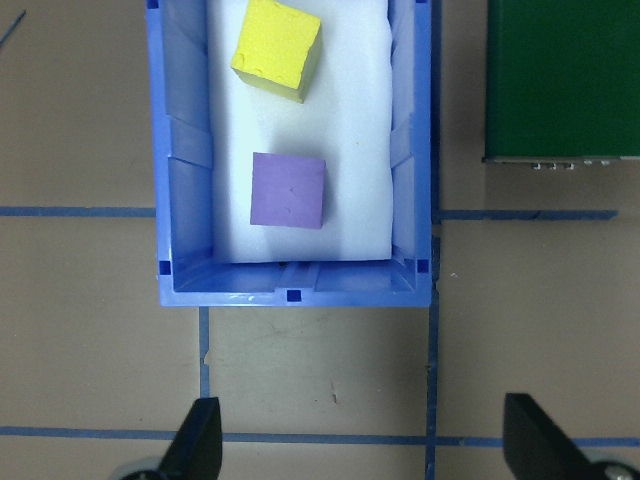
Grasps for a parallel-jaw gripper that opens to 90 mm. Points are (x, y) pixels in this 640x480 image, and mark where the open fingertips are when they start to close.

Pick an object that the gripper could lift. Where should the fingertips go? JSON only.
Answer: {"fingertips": [[246, 188], [336, 195]]}

